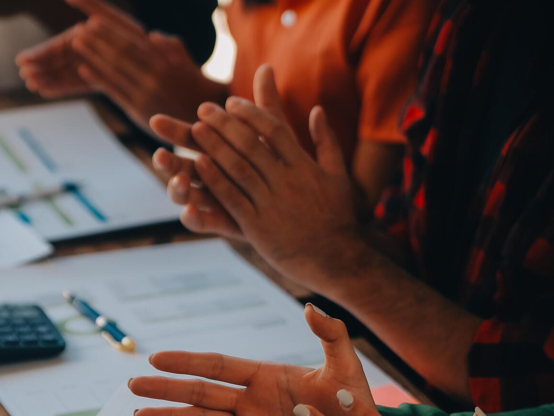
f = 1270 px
What is the distance between the camera and the blue pen near (102, 324)?
[A] 297 centimeters
[B] 42 centimeters
[C] 81 centimeters
[D] 155 centimeters
Answer: C
